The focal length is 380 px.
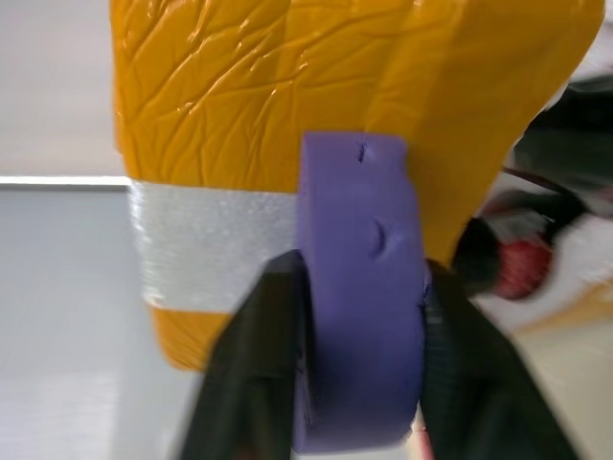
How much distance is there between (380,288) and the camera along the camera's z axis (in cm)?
7.1

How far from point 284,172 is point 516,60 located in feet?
0.190

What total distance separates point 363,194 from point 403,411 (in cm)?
4.3

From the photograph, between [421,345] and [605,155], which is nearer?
[421,345]

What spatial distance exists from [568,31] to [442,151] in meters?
0.034

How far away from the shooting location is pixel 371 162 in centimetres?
8.0

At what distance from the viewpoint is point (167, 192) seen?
0.341 ft

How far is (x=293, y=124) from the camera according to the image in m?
0.089

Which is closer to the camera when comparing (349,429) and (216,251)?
(349,429)

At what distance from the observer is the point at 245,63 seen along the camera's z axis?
85 mm

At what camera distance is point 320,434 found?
0.239ft

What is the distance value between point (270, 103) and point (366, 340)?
5.7 centimetres

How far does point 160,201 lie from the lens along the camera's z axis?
10.5 cm

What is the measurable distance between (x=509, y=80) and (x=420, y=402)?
0.234 feet

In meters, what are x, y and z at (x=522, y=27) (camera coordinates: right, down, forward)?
(0.044, -0.042, 0.076)

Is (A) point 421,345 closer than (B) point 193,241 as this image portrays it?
Yes

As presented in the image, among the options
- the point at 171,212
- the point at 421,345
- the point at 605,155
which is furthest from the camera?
the point at 605,155

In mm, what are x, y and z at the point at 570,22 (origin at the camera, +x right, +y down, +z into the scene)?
(54, -43, 76)

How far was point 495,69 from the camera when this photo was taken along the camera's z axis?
81mm

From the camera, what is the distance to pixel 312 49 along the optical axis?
3.21 inches

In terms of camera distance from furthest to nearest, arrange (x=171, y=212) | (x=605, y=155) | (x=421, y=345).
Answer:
(x=605, y=155)
(x=171, y=212)
(x=421, y=345)

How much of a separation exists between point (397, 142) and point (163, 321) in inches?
3.89

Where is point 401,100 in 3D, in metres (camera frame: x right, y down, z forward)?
(0.022, -0.030, 0.086)
